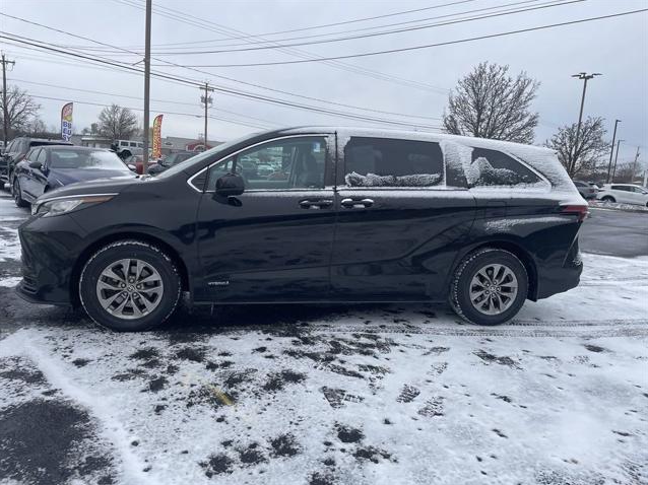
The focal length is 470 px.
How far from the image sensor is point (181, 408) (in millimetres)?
2662

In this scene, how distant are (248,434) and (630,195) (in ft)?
131

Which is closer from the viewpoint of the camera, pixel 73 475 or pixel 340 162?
pixel 73 475

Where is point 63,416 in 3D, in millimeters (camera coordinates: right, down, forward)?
(-1412, 944, 2541)

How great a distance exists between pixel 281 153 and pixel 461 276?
1.95 m

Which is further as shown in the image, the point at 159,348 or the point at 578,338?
the point at 578,338

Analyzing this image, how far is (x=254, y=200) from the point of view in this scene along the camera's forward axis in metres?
3.80

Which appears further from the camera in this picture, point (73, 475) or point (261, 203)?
point (261, 203)

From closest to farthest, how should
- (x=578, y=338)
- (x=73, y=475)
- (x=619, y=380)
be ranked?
(x=73, y=475)
(x=619, y=380)
(x=578, y=338)

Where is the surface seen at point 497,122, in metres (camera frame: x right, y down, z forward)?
(13.51, -9.39, 36.59)

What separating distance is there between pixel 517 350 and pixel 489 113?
36508 mm

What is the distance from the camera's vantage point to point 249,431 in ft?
8.12

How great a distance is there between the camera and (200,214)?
3.73 m

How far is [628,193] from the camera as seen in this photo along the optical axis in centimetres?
3475

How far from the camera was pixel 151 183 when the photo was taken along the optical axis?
3.75m

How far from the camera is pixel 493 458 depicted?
7.77 ft

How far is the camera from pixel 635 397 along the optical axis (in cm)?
317

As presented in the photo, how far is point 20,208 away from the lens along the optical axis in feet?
38.1

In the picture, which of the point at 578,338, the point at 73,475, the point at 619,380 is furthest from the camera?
the point at 578,338

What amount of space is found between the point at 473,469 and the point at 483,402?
70cm

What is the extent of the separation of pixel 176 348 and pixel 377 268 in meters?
1.75

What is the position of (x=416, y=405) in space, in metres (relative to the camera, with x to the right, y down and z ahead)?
(0.56, 0.99, 2.83)

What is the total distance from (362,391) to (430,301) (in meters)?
1.56
